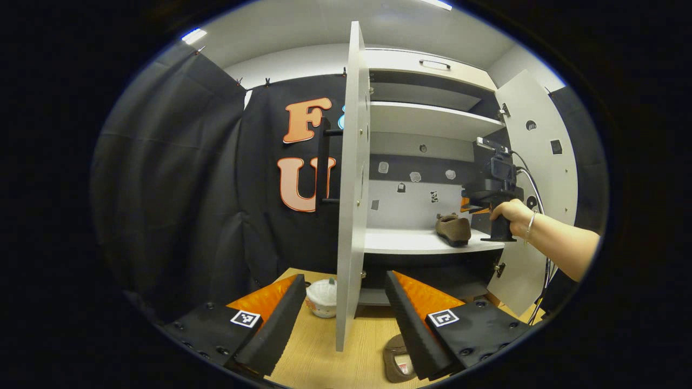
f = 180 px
What depth does the camera see pixel (356,85) at? Tell me briefly.
The depth is 7.2 inches.
How far is the brown fuzzy shoe at (453,228) from me, looking through this camera? Tell me briefly.
17.0 inches.
depth check: pixel (325,261) vs pixel (445,174), which is farther
Tell me briefly.
Pixel (325,261), I'd say.
Work out how far pixel (299,151) is from the brown fuzzy shoe at (453,228). Tell me briefly.
It's about 35.2 inches.
From the camera, how far is pixel (259,116)? Tell me briefly.
Looks like 38.7 inches.
Farther one, pixel (386,151) or pixel (299,151)? Tell me briefly.
Pixel (299,151) lies farther out.
How far does pixel (231,121) lie from the point of view of this shot? Tell me briefly.
It's about 34.4 inches away.
